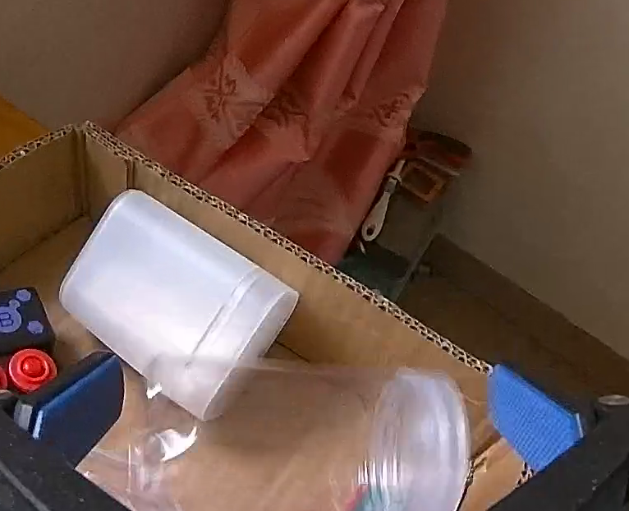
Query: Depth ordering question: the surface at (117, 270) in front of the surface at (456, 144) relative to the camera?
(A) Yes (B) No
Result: (A) Yes
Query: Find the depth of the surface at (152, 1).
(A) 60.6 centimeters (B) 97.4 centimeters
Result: (A) 60.6 centimeters
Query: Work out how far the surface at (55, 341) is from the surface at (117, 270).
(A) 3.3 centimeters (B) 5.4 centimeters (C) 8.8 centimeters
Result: (B) 5.4 centimeters
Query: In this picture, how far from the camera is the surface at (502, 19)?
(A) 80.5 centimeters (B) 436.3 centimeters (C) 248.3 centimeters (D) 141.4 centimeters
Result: (A) 80.5 centimeters
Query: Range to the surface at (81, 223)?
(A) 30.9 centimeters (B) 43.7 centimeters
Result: (A) 30.9 centimeters
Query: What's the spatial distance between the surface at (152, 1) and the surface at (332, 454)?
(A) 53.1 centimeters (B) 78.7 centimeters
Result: (A) 53.1 centimeters
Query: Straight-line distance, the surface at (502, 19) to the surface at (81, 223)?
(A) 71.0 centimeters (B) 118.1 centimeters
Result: (A) 71.0 centimeters
